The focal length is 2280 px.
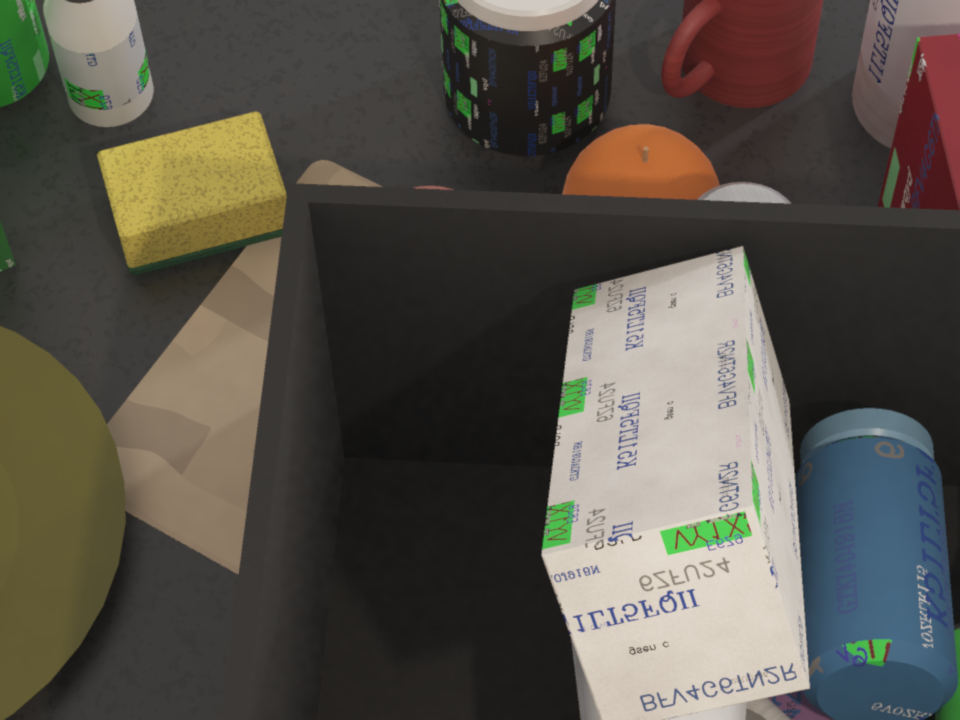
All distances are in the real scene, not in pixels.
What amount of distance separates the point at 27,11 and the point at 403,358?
1.033 feet

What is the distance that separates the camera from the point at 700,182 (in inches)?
43.89

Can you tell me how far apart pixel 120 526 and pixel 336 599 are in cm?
10.8

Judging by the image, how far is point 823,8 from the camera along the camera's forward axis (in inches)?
49.26

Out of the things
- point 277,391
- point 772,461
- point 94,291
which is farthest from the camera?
point 94,291

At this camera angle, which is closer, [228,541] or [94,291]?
[228,541]

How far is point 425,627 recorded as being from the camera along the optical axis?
3.483ft

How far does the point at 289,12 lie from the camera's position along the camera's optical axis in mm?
1256

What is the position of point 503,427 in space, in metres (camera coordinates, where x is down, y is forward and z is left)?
(0.032, 1.073, -0.011)

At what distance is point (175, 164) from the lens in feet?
3.797

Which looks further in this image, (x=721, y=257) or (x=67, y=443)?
(x=67, y=443)

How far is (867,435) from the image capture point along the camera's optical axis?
973 mm

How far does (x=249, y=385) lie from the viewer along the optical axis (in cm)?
113.4

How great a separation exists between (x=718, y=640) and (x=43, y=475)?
0.453 m

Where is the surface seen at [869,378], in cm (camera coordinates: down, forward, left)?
(0.8, 101.4, -17.3)

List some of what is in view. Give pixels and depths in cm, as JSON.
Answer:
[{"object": "jar", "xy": [874, 568], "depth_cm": 92.2}, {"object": "mug", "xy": [742, 50], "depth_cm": 117.7}]

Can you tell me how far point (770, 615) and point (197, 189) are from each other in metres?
0.498

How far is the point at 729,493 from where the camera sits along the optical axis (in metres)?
0.741
